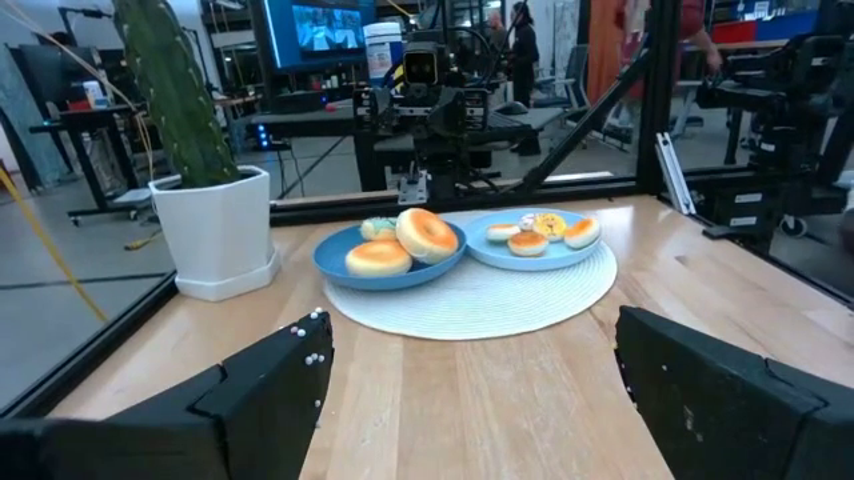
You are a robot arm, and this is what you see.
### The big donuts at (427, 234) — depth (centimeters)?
53 cm.

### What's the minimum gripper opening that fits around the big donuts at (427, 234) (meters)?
0.08 m.

